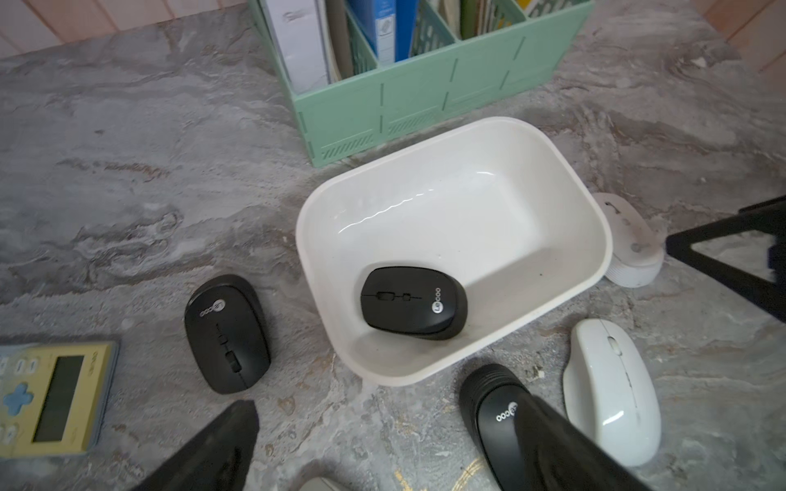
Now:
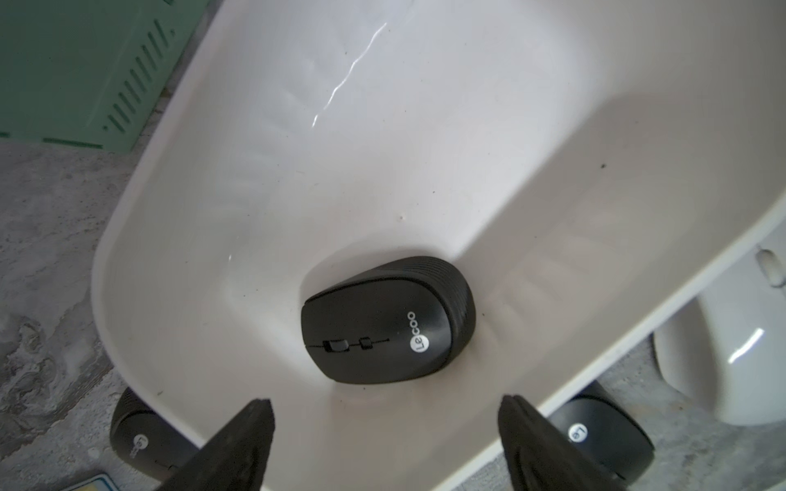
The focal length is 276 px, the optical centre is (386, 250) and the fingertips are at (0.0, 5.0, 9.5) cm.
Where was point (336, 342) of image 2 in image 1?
[387, 293]
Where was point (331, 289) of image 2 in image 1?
[395, 266]
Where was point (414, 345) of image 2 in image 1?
[434, 307]
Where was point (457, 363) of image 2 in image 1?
[448, 341]
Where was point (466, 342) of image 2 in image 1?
[460, 328]
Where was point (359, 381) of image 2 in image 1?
[385, 328]
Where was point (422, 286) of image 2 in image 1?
[448, 280]
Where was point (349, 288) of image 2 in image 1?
[406, 268]
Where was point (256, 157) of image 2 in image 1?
[385, 196]
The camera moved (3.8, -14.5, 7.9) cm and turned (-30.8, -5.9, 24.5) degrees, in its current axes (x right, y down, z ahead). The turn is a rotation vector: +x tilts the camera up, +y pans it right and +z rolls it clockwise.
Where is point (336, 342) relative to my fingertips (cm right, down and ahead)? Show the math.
Same point in image 1: (387, 293)
Lens distortion: small
Corrected for the turn = (387, 293) rotated by (30.8, 5.9, -24.5) degrees = (402, 132)
Shift in y = 132 − 342 = -210 px
Pixels from centre = 132 − 250 = -118 px
Depth = (focal length × move down − pixels from centre × move ahead) ÷ shift = (276 × (-14.5) − (-118) × 7.9) ÷ (-210) = (-4002 − (-932.2)) ÷ (-210) = -3069.8 ÷ (-210) = 14.6 cm
Right of the camera ≈ -2.6 cm
Down from the camera ≈ 4.6 cm
From the fingertips = (right, down, depth) − fingertips = (-2.6, 4.6, 14.6) − (0.0, 5.0, 9.5) = (-2.6, -0.4, 5.1) cm
Between the fingers? no
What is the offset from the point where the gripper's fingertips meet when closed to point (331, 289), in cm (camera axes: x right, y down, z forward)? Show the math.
Same point in image 1: (395, 266)
Lens distortion: small
Corrected for the turn = (395, 266) rotated by (30.8, 5.9, -24.5) degrees = (398, 98)
Shift in y = 98 − 289 = -191 px
Pixels from centre = 98 − 250 = -152 px
Depth = (focal length × move down − pixels from centre × move ahead) ÷ shift = (276 × (-14.5) − (-152) × 7.9) ÷ (-191) = (-4002 − (-1200.8)) ÷ (-191) = -2801.2 ÷ (-191) = 14.7 cm
Right of the camera = (x − centre x) × depth ÷ focal length = (331 − 386) × 14.7 ÷ 276 = -2.9 cm
Down from the camera = (y − centre y) × depth ÷ focal length = (289 − 250) × 14.7 ÷ 276 = 2.1 cm
From the fingertips = (right, down, depth) − fingertips = (-2.9, 2.1, 14.7) − (0.0, 5.0, 9.5) = (-2.9, -2.9, 5.2) cm
Between the fingers? no
